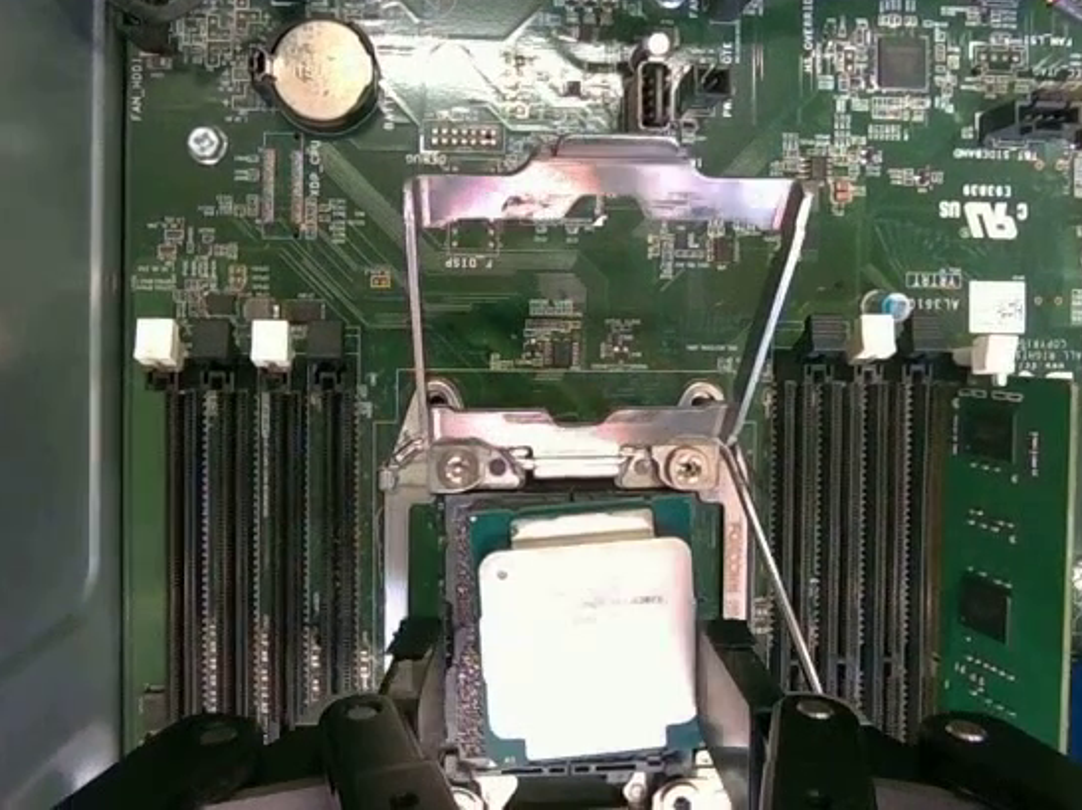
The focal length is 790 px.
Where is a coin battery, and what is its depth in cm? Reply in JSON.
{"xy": [322, 74], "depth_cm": 15.5}
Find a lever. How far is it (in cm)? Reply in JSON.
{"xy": [771, 571], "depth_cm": 16.6}
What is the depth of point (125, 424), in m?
0.156
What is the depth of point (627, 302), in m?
0.165
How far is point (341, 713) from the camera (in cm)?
10.9
